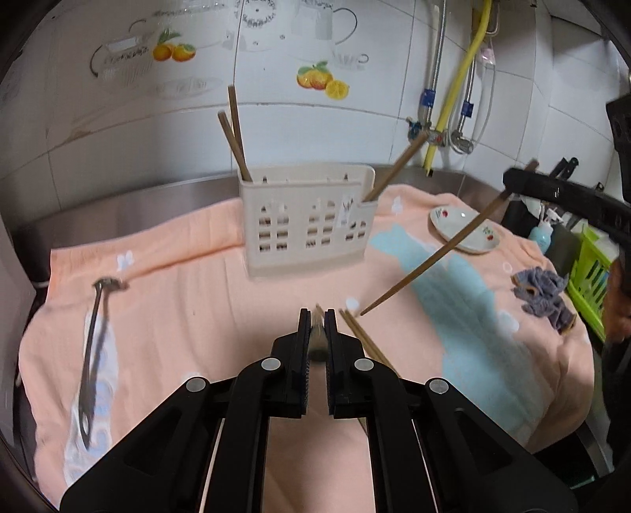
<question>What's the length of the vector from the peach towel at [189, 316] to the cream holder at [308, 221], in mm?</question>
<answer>~190mm</answer>
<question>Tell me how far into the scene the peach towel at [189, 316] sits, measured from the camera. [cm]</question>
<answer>~26.2cm</answer>
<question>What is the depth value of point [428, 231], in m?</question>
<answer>~0.503m</answer>
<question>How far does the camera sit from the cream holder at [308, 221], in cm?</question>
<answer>~30.1cm</answer>
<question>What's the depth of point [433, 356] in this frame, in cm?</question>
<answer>~25.8cm</answer>
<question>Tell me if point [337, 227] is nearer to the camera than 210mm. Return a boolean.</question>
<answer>false</answer>
